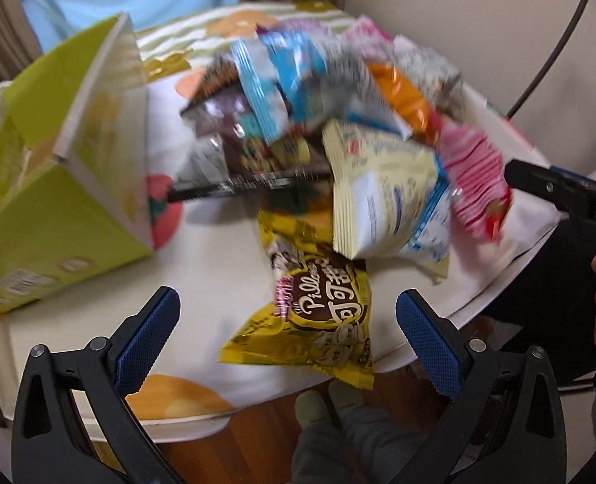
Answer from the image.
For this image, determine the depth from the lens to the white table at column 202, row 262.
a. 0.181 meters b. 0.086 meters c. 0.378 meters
a

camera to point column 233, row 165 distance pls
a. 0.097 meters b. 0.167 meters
b

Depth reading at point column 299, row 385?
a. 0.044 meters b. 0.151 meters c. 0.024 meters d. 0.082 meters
b

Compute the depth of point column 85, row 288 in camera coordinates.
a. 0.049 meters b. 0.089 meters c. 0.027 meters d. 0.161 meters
d

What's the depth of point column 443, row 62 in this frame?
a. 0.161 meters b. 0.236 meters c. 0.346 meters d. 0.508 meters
b

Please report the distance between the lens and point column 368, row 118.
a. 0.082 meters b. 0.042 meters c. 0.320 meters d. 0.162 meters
d

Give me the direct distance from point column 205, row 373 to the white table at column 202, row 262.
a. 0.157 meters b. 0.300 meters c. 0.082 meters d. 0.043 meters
c

